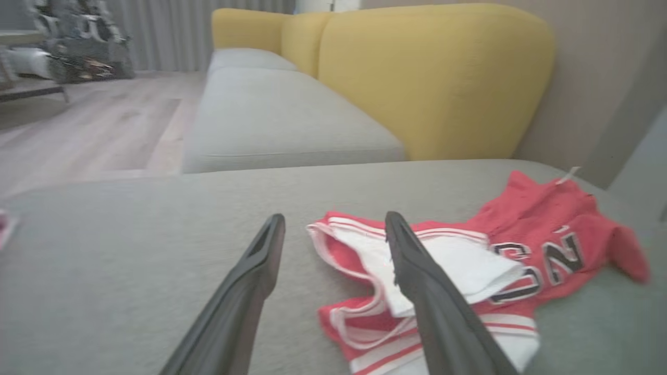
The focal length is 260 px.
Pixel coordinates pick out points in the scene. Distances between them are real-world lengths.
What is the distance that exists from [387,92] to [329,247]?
723mm

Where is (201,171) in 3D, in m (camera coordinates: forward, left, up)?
(0.535, 0.280, 0.058)

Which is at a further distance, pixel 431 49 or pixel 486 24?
pixel 431 49

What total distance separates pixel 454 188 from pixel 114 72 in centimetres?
333.2

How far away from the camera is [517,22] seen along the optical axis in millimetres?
537

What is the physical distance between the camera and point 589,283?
26.3cm

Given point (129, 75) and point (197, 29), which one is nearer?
point (129, 75)

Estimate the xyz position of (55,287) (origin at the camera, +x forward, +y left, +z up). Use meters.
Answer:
(0.200, 0.234, -0.075)

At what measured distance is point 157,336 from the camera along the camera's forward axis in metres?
0.178

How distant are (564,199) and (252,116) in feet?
2.115

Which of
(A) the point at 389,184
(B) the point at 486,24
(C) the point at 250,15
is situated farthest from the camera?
(C) the point at 250,15

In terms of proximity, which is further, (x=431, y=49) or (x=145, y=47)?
(x=145, y=47)

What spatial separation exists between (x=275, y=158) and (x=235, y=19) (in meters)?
2.478

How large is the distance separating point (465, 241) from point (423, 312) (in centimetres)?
19.3

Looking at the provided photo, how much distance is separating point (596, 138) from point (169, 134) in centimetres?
179.1

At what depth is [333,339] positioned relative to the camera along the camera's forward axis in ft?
0.620

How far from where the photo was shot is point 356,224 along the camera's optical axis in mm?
271

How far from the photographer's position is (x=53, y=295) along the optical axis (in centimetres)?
19.4

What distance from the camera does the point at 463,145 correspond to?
2.160 feet

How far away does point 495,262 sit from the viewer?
0.205 meters

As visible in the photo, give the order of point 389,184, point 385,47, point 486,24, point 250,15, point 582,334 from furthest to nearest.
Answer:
point 250,15, point 385,47, point 486,24, point 389,184, point 582,334

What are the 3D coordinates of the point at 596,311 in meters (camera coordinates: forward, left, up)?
(0.236, -0.258, -0.111)

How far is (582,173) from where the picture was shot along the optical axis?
2.056 feet
